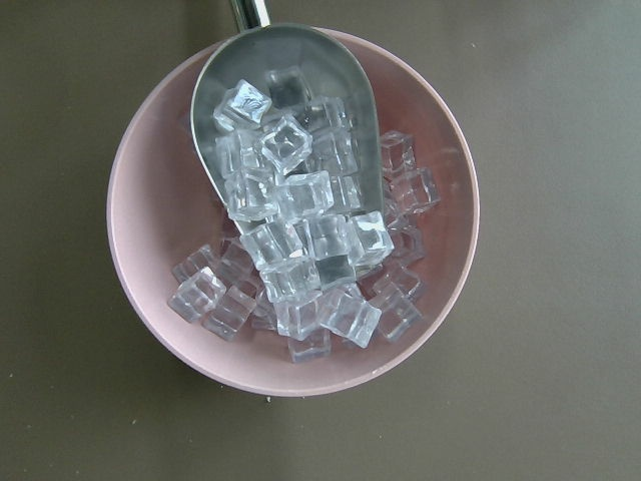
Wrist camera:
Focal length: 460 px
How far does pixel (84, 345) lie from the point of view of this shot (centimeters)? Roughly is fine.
In camera coordinates, pixel (84, 345) has a depth of 34 cm.
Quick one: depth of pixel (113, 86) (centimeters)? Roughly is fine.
Pixel (113, 86) has a depth from the camera of 35 cm.
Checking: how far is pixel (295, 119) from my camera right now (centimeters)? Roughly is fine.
The depth of pixel (295, 119) is 25 cm.
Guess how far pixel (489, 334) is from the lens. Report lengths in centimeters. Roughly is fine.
The z-distance from the camera to pixel (489, 334) is 34 cm.
